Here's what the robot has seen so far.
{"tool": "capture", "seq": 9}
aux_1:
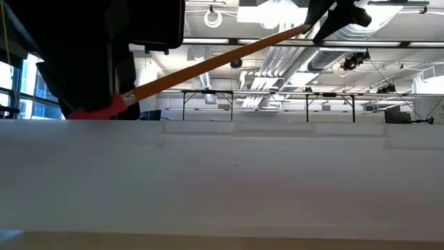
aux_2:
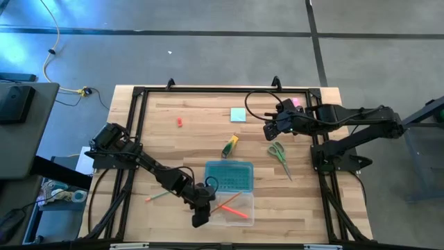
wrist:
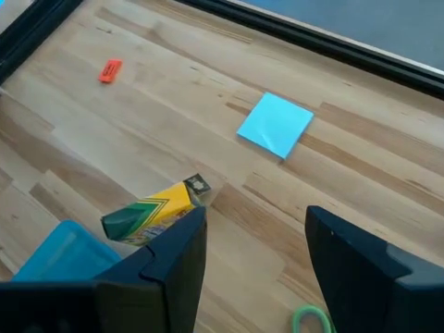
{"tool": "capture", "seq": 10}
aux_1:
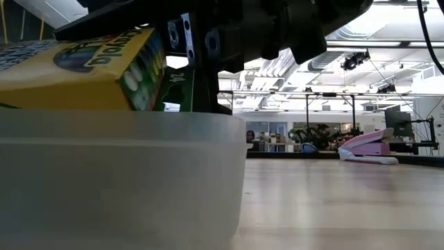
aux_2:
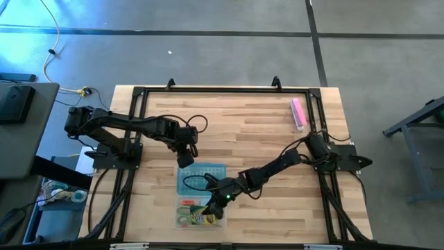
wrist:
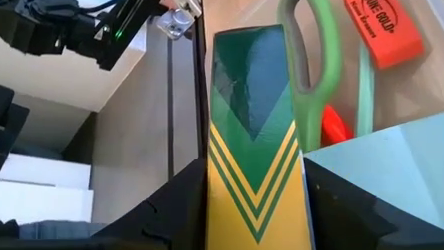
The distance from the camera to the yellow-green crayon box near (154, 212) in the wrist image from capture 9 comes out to 32 cm.
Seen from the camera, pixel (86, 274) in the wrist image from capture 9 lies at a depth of 38 cm.
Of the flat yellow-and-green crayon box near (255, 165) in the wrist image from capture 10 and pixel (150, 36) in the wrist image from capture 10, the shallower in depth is the flat yellow-and-green crayon box near (255, 165) in the wrist image from capture 10.
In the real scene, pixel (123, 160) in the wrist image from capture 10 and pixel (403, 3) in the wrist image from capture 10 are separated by 265 cm, point to point.
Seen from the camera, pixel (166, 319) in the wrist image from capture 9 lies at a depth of 6 cm.
